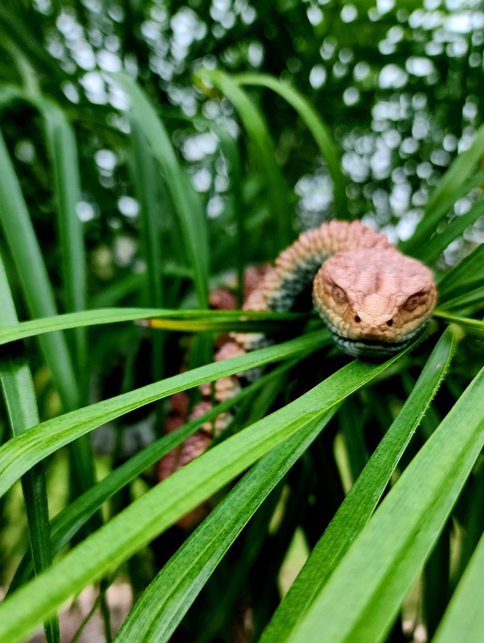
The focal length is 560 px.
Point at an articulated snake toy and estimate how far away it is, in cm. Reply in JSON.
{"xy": [342, 298], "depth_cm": 13.1}
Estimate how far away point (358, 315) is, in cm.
12.3
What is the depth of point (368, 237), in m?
0.17
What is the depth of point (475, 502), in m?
0.15
